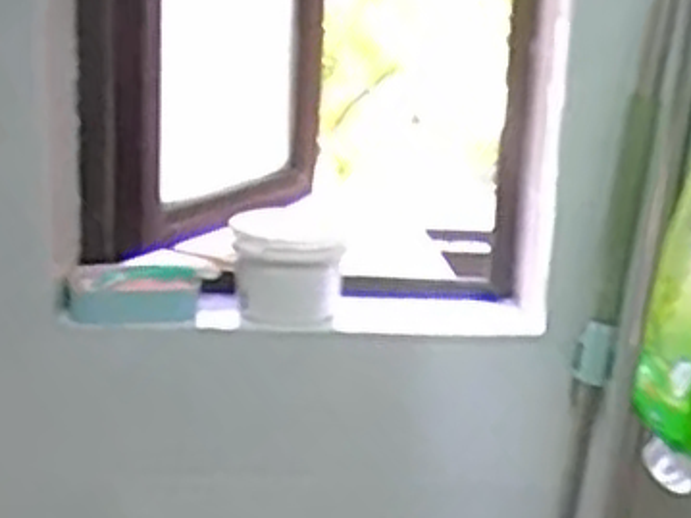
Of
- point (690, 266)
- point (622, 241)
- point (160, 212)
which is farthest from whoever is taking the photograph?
point (160, 212)

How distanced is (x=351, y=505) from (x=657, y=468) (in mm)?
518

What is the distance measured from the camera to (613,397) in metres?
1.220

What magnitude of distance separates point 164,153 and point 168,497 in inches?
16.78

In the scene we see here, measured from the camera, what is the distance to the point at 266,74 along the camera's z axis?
1.633m

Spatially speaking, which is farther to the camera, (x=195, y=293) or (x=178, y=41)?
(x=178, y=41)

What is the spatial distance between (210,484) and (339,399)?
20.6 cm

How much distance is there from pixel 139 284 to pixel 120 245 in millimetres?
148

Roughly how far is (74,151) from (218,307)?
0.726ft

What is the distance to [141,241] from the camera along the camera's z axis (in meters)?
1.391

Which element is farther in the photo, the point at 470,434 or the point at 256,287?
the point at 470,434

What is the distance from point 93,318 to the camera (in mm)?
1207

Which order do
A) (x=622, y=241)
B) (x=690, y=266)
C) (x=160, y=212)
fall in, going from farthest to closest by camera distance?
1. (x=160, y=212)
2. (x=622, y=241)
3. (x=690, y=266)

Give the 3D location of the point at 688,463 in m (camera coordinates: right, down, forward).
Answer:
(0.301, 0.180, 1.013)

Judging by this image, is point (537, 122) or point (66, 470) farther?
point (66, 470)

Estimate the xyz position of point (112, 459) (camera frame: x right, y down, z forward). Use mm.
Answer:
(-276, 238, 1392)

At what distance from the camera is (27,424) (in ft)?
4.466

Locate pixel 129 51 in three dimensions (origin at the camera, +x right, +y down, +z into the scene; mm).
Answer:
(-234, -226, 1282)

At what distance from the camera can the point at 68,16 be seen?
1186 millimetres

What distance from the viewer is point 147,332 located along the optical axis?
1.229 meters

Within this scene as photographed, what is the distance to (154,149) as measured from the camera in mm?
1339

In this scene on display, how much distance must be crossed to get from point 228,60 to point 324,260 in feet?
1.411

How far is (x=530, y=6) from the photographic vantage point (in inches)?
50.16
